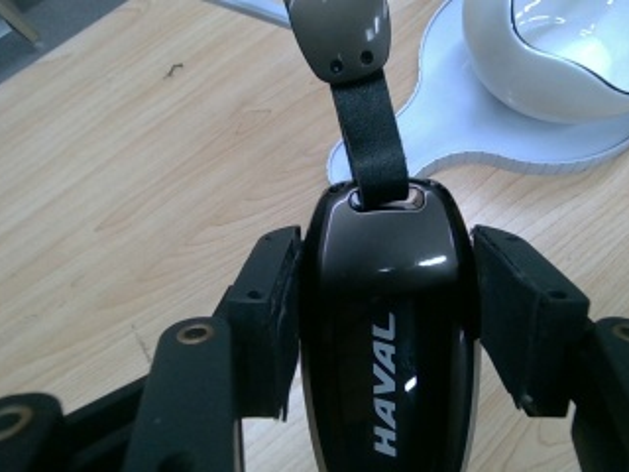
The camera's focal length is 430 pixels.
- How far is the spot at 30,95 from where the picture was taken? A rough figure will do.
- Around 38 centimeters
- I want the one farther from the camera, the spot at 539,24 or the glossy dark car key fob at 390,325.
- The spot at 539,24
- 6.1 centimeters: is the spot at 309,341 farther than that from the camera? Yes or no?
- Yes
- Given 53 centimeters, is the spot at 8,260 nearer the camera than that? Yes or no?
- Yes
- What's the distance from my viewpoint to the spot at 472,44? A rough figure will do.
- Around 24 centimeters
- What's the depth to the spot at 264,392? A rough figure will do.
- Around 8 centimeters
